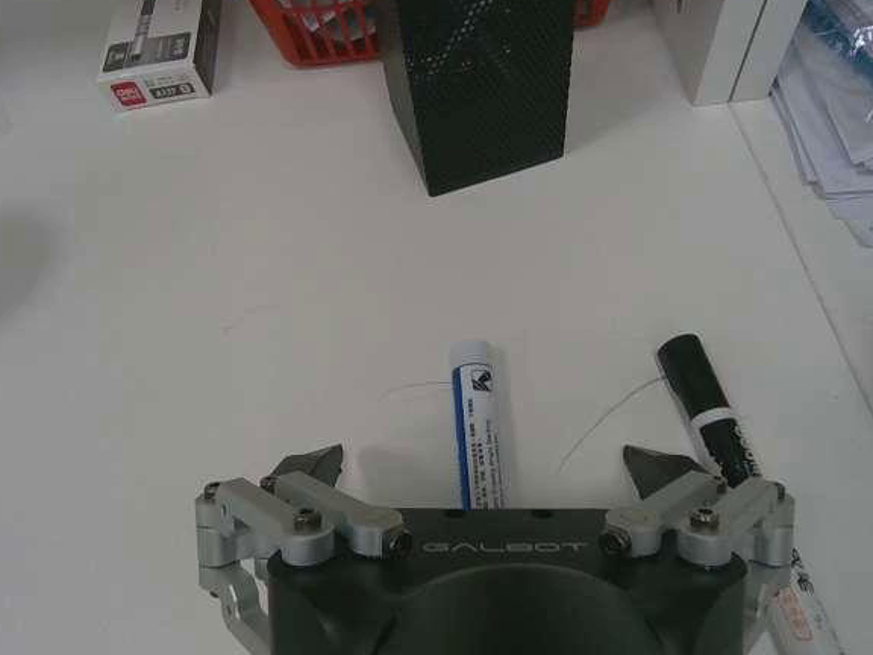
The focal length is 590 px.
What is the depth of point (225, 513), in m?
0.150
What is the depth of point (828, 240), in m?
0.258
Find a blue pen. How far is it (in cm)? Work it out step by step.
Pixel: (475, 423)
Opposite edges: (454, 427), (498, 424)
Apparent span = √((498 - 454)² + (427 - 424)²) = 44 px
True span ≈ 1.6 cm
Distance from the camera = focal length × true span / apparent span = 590 × 1.6 / 44 = 21.5 cm
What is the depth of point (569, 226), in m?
0.275
